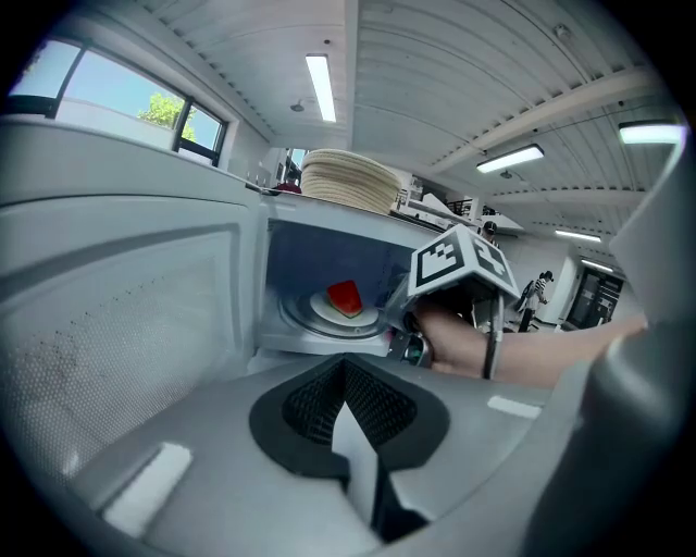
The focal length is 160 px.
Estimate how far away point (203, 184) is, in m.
0.08
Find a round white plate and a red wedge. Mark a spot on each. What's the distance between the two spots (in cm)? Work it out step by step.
Round white plate: at (363, 319), depth ≈ 33.7 cm
Red wedge: at (345, 296), depth ≈ 34.9 cm
Difference in the image plane ≈ 6.1 cm
Depth difference = 34.9 - 33.7 = 1.2 cm
Distance = √(difference in the image plane² + depth difference²) = √(6.1² + 1.2²) = 6.2 cm
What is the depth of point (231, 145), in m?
2.01
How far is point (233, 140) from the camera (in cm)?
200.4
